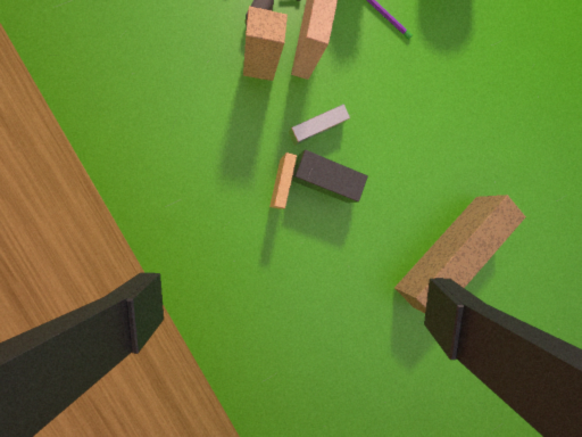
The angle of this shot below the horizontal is 80 deg.
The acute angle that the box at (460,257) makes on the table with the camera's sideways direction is 45 deg.
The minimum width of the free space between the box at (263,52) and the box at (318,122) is 0.069 m.
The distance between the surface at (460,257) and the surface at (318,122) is 0.257 m.
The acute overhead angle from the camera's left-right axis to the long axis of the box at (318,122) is 26 deg.
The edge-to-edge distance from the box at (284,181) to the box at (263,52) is 0.104 m.
